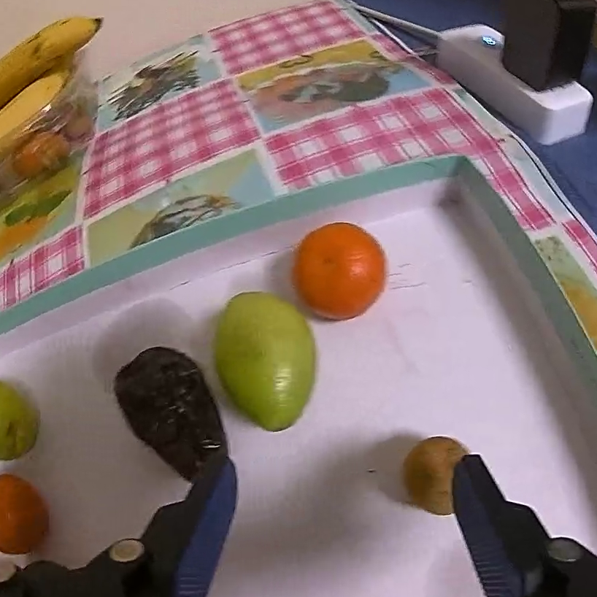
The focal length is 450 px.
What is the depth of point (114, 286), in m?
0.203
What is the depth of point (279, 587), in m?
0.148
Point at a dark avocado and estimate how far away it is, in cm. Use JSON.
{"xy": [170, 410], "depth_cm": 15.7}
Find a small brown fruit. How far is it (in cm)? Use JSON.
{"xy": [435, 474], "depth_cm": 14.0}
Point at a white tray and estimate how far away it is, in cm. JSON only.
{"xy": [417, 578], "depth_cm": 14.5}
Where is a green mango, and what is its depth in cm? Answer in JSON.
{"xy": [265, 360], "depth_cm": 15.2}
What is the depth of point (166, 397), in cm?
15.7
